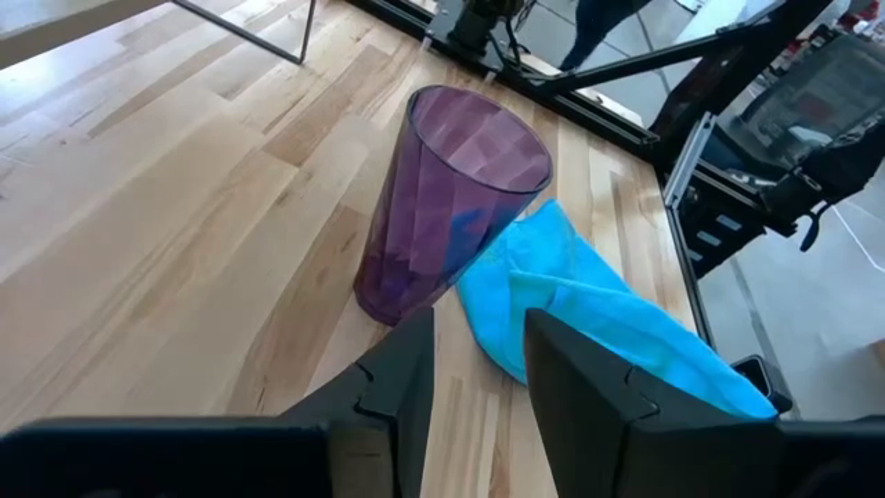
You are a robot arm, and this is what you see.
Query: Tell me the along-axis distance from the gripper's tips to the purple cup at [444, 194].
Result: 13.4 centimeters
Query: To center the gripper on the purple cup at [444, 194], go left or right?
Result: Left
